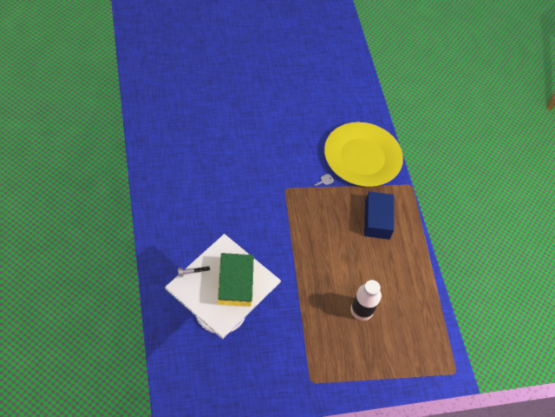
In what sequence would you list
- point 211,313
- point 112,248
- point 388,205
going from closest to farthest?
point 211,313, point 388,205, point 112,248

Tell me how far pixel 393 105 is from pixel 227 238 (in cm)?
169.8

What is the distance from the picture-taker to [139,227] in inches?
66.43

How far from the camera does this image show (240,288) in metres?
1.471

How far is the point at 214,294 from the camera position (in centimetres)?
148.9

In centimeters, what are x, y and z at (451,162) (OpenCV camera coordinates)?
(65.6, -17.2, 297.1)

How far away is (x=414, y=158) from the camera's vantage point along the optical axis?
9.720ft

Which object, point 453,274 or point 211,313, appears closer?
point 211,313

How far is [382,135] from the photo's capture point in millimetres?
1881

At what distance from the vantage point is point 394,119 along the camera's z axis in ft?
10.027

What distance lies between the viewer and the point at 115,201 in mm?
2717

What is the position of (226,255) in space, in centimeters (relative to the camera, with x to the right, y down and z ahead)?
(-9.7, 9.0, 150.6)

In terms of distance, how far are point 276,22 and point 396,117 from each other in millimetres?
1109

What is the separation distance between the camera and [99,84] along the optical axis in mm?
2990

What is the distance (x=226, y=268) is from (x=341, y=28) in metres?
0.874

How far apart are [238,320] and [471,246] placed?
4.978 feet

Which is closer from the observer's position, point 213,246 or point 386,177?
point 213,246
